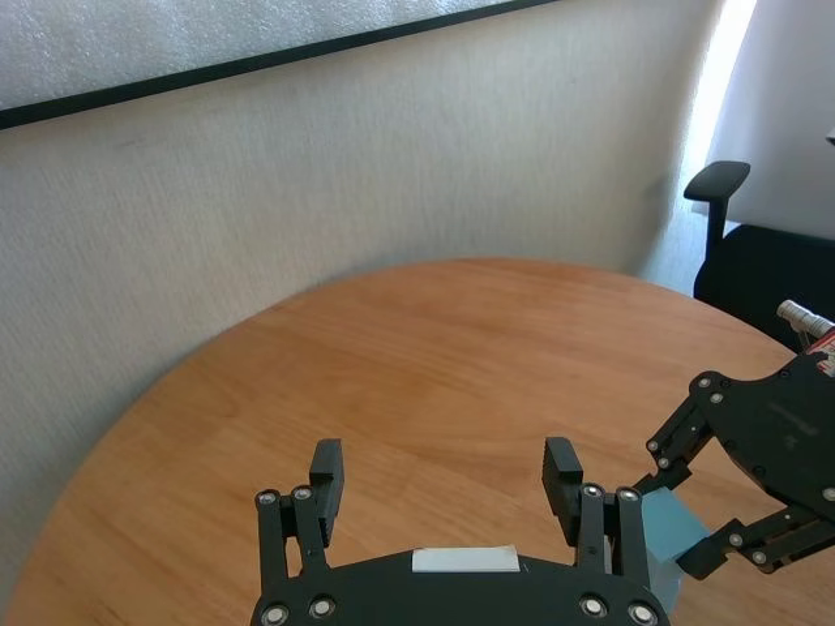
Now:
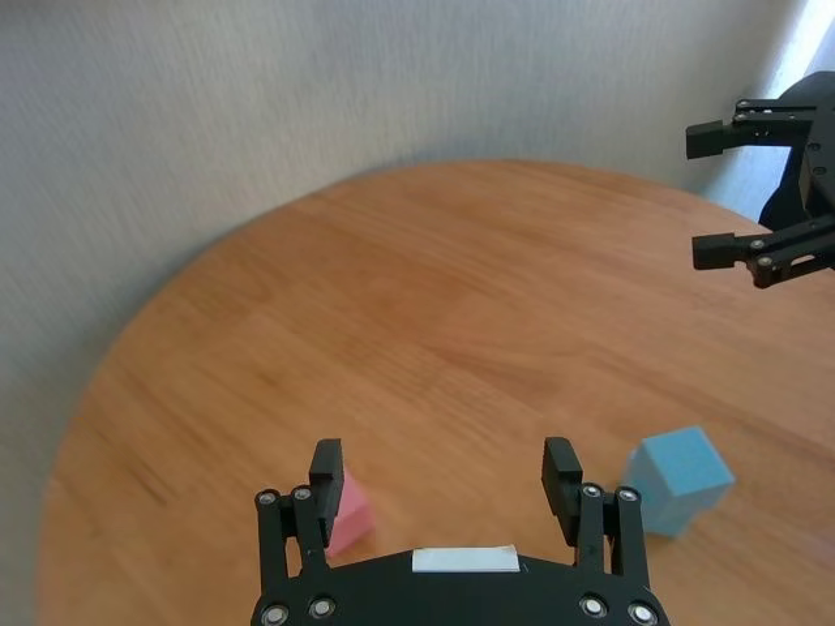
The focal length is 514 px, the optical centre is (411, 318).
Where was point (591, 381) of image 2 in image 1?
hidden
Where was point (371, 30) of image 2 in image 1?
[319, 157]
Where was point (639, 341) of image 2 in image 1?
[601, 416]
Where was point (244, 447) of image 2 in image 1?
[218, 574]
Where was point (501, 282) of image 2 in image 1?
[464, 374]
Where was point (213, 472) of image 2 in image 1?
[185, 606]
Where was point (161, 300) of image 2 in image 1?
[123, 426]
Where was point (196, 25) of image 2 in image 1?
[157, 164]
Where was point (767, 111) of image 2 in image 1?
moved
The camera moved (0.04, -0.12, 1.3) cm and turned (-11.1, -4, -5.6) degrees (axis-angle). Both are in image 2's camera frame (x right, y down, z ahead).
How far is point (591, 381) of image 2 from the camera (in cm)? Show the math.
In image 1: hidden, so can't triangulate
Depth by eye ≈ 35.1 cm
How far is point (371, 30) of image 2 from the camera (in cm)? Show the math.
In image 1: (319, 157)
Lens distortion: small
Without the rotation = (319, 157) rotated by (11.1, 4, 5.6) degrees = (372, 34)
Shift in y = 34 - 30 = 4 px, too small to triangulate
Depth by eye ≈ 49.8 cm
